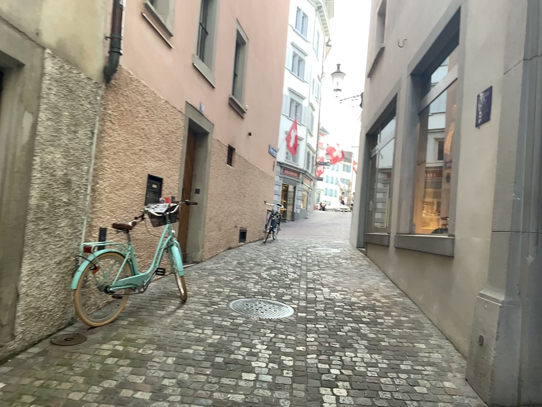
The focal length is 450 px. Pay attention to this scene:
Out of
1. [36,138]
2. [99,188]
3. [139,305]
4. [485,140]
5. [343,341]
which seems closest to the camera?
[36,138]

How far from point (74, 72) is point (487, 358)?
3716mm

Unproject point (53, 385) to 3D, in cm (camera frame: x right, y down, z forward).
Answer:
(-130, 110, 274)

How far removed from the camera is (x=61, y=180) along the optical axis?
3.59 metres

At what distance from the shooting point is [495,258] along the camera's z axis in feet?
10.3

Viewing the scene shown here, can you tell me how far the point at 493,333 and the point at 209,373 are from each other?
1901 millimetres

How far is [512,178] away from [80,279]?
353cm

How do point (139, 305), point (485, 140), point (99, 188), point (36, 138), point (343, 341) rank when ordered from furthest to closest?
1. point (139, 305)
2. point (99, 188)
3. point (343, 341)
4. point (485, 140)
5. point (36, 138)

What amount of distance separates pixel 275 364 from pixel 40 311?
183cm

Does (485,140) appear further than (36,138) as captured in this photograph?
Yes

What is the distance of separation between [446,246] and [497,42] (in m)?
1.88

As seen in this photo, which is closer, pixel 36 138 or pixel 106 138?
pixel 36 138

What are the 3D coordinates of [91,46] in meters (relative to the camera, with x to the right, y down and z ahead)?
(-1.51, -1.35, 3.88)

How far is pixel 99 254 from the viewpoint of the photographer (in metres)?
3.90

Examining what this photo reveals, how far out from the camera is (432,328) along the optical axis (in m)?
4.29

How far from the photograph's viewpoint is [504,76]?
3.34 m

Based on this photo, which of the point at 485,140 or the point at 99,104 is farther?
the point at 99,104

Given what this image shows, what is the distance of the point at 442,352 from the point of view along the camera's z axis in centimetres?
371

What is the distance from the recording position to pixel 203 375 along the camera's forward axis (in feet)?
9.99

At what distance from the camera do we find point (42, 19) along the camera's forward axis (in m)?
3.19

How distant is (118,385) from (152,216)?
85.9 inches

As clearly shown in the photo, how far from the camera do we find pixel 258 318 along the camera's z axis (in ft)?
14.5

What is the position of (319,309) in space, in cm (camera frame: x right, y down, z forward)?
(57, 114, 487)
